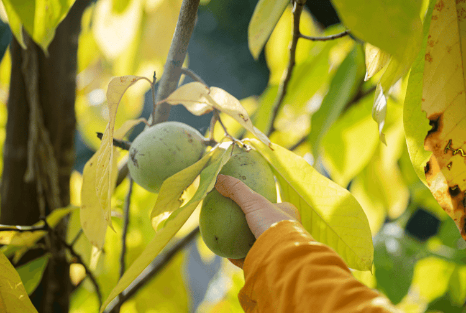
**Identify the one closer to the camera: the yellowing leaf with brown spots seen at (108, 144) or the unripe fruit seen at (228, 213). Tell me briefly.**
Going with the yellowing leaf with brown spots.

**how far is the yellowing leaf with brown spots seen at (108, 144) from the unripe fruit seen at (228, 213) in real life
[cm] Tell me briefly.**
The distance is about 13.0cm.

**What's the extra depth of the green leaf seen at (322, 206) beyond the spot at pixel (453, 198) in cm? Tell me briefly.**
The gap is 6.2cm.

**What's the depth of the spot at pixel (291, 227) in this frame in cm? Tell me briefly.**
Approximately 35.7cm.

